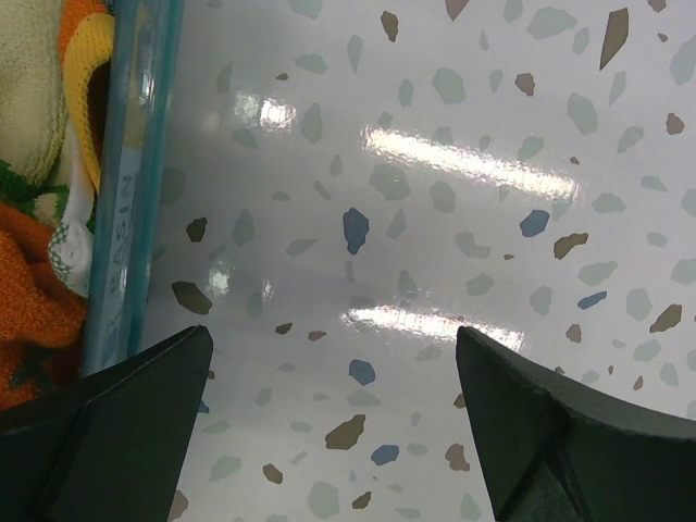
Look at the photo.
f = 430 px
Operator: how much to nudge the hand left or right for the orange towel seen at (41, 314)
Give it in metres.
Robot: About 0.07 metres to the left, I think.
